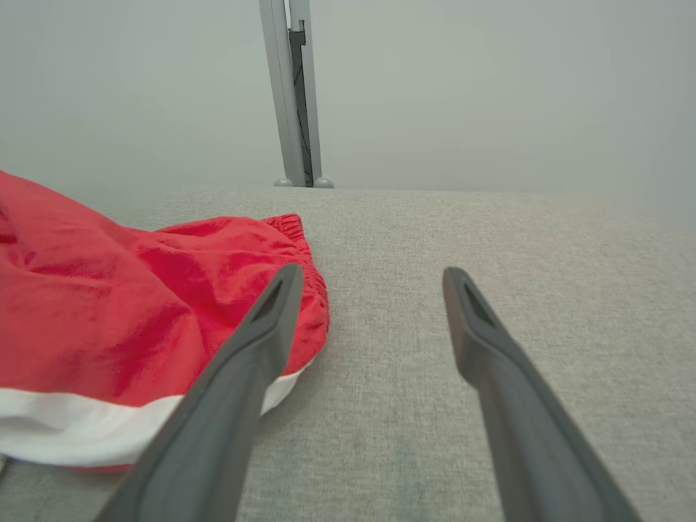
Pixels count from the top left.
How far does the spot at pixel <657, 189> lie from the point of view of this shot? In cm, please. About 61.4 cm from the camera.
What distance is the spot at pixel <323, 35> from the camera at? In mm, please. About 551 mm from the camera.
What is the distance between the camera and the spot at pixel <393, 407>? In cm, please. About 16.5 cm from the camera.
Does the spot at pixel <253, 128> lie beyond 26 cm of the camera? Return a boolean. True
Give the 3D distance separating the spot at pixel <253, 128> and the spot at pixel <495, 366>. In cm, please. They're about 65.6 cm apart.
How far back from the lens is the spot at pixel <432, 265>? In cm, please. The camera is 25.3 cm from the spot at pixel <432, 265>.
